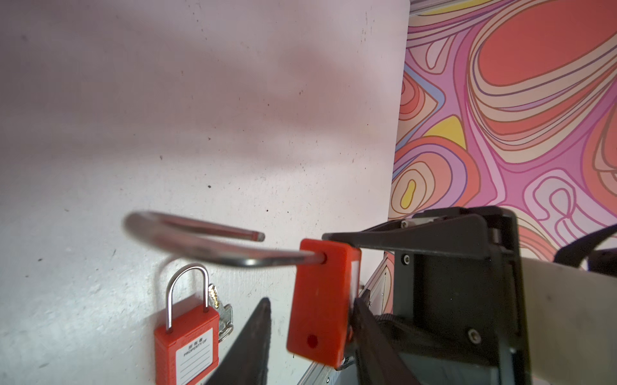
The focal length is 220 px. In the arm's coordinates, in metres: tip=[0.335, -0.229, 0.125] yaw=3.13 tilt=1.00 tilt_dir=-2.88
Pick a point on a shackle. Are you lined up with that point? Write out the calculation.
Shackle: pixel (176, 276)
Spot straight below the gripper: (176, 243)
Error right in the image: about -0.007 m
Error up in the image: about -0.016 m
Image right, in the arm's axes = (cos(yaw), sin(yaw)) = (cos(3.13), sin(3.13)) = (-1.000, 0.012)
Image up, in the arm's axes = (-sin(yaw), cos(yaw)) = (-0.012, -1.000)
Move = error right * image right + error up * image up = -0.007 * (-1.000, 0.012) + (-0.016) * (-0.012, -1.000) = (0.007, 0.016) m
Target = tip + move = (0.335, -0.229) + (0.007, 0.016) = (0.342, -0.213) m
Distance to move = sqrt(0.007^2 + 0.016^2) = 0.017 m
Lined up (within 0.02 m)? 0.017 < 0.02, so yes
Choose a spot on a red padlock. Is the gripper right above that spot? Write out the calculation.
Red padlock: pixel (187, 344)
Spot straight below the gripper: (176, 243)
Error right in the image: about -0.010 m (measured in the arm's xy plane; from this camera angle, the point appears right of the landing spot)
Error up in the image: about -0.062 m
Image right, in the arm's axes = (cos(yaw), sin(yaw)) = (cos(3.13), sin(3.13)) = (-1.000, 0.012)
Image up, in the arm's axes = (-sin(yaw), cos(yaw)) = (-0.012, -1.000)
Move = error right * image right + error up * image up = -0.010 * (-1.000, 0.012) + (-0.062) * (-0.012, -1.000) = (0.011, 0.062) m
Target = tip + move = (0.335, -0.229) + (0.011, 0.062) = (0.346, -0.167) m
Distance to move = sqrt(0.011^2 + 0.062^2) = 0.063 m
Lined up (within 0.02 m)? 0.063 >= 0.02, so no
